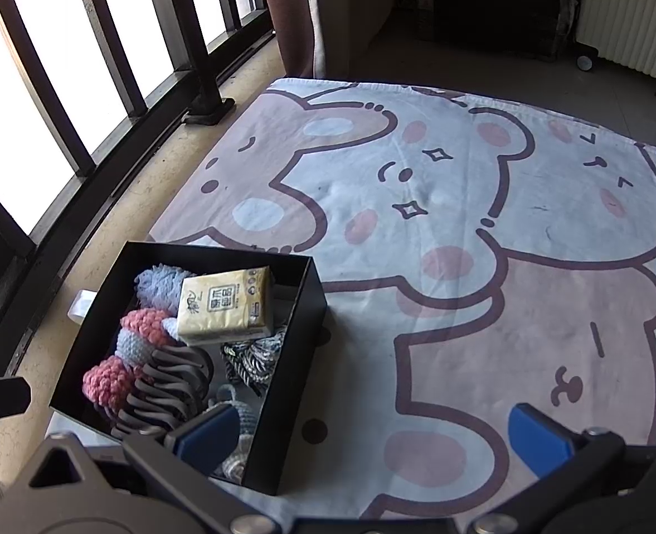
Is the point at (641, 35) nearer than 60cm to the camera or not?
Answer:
nope
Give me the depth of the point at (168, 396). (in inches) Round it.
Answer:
around 11in
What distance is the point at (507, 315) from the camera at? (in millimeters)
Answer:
around 331mm
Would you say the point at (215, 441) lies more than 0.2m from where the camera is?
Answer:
nope
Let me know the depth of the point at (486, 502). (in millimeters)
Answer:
around 245mm
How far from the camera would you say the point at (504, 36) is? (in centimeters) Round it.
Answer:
around 93cm
